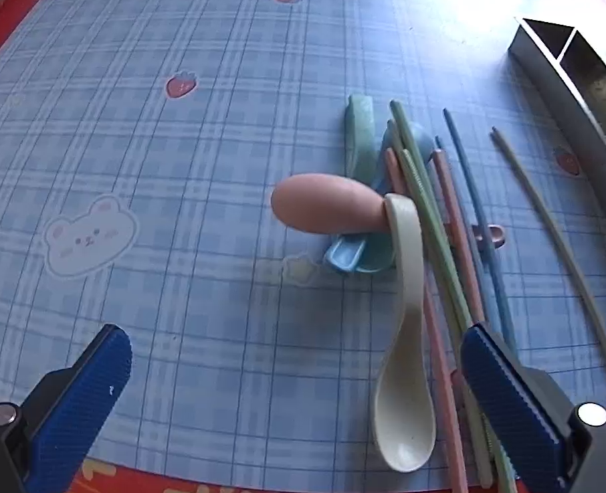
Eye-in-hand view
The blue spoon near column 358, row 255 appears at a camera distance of 8.4 in.
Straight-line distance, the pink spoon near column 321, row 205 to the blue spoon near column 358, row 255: 1.3 in.
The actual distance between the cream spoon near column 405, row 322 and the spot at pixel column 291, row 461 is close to 3.7 in.
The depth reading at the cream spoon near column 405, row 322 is 7.9 in.
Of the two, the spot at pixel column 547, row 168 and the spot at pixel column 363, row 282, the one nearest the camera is the spot at pixel column 363, row 282.
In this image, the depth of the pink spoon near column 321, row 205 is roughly 8.6 in.
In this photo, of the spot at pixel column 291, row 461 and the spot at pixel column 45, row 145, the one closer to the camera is the spot at pixel column 291, row 461.
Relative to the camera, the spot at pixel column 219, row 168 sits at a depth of 10.5 in.
